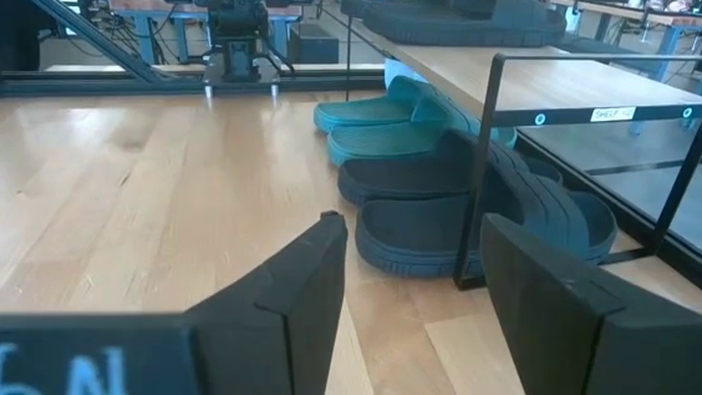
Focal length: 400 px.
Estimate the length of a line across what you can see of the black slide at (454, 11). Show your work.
True size ~ 23.0 cm
Opposite edges: (364, 10), (559, 13)
Size in pixels = sqrt((559 - 364)**2 + (13 - 10)**2) = 195 px
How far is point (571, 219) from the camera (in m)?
0.329
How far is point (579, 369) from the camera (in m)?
0.064
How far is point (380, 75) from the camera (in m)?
0.780
